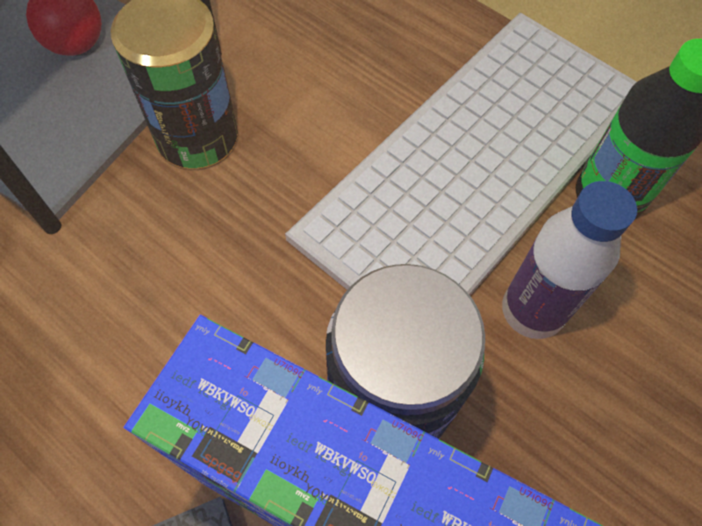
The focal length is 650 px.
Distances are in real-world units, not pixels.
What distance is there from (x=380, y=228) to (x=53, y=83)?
11.93 inches

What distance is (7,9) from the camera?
0.579 m

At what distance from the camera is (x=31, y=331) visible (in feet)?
1.496

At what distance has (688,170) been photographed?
0.524 metres

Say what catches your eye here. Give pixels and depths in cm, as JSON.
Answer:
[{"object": "jar", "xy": [407, 344], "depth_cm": 31.2}, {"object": "keyboard", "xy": [469, 162], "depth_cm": 50.7}, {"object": "bottle", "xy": [652, 130], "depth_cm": 40.9}]

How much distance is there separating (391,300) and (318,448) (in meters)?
0.090

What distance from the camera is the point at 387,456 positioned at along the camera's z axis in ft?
0.848

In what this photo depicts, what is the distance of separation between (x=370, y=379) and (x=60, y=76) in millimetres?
408

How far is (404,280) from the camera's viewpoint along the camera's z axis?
0.327 meters

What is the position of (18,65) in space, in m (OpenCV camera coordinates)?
(-0.280, -0.167, 0.551)

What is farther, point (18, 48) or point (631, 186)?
point (18, 48)

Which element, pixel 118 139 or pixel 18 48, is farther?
pixel 18 48

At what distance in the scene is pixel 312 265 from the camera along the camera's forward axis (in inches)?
18.98

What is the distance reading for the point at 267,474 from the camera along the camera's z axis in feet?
0.835

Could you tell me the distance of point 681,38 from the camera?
1.772m

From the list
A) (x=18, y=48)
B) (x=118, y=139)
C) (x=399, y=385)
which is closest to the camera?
(x=399, y=385)

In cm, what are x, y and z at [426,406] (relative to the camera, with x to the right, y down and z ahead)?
(3.5, 6.6, 30.1)

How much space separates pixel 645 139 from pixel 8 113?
0.481m
